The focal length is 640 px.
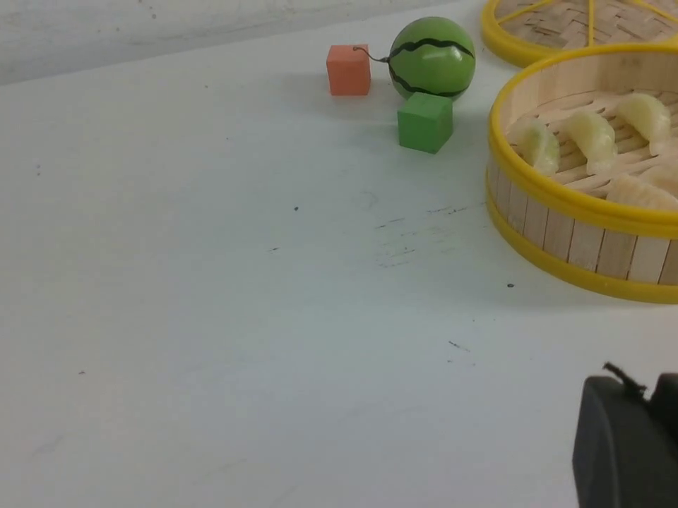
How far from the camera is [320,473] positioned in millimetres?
326

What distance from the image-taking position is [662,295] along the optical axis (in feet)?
1.234

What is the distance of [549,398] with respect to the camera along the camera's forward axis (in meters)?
0.341

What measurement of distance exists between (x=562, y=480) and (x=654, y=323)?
0.405 ft

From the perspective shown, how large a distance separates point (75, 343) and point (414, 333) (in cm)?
21.3

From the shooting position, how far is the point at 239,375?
14.95 inches

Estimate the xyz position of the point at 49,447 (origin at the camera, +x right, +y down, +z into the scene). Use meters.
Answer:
(-0.157, 0.106, 0.360)

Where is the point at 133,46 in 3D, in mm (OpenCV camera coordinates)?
(-230, -234, 744)

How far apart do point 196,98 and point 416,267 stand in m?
0.334

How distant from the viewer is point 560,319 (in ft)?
1.250

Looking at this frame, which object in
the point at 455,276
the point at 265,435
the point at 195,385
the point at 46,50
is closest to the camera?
the point at 265,435

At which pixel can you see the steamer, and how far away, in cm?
(637, 257), 36.6 cm

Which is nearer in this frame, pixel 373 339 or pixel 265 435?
pixel 265 435

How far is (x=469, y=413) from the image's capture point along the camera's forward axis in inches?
13.41

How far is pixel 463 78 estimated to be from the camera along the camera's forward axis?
54.4 cm

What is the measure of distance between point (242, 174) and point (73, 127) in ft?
0.663

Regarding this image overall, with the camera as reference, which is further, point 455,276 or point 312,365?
point 455,276

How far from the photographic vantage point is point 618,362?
35.3cm
